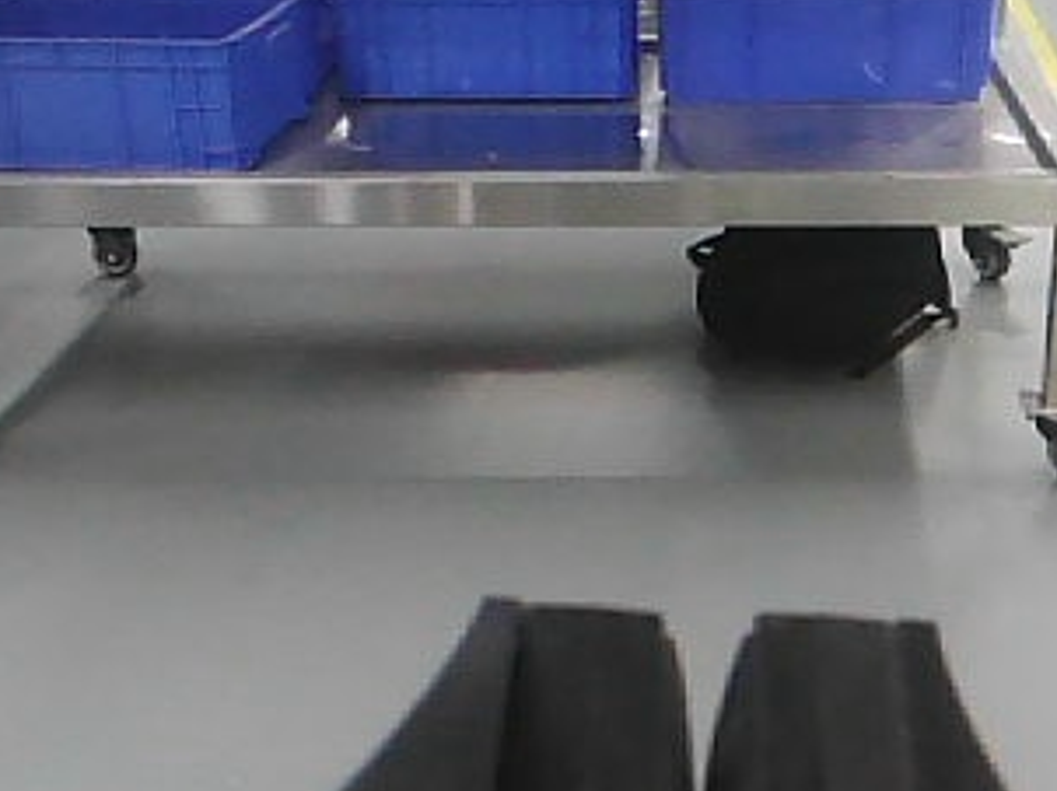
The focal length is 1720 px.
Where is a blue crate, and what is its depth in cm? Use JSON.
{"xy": [771, 22], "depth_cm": 225.4}
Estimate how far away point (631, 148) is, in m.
2.091
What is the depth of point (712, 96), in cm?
229.2
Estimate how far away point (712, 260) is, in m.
2.441
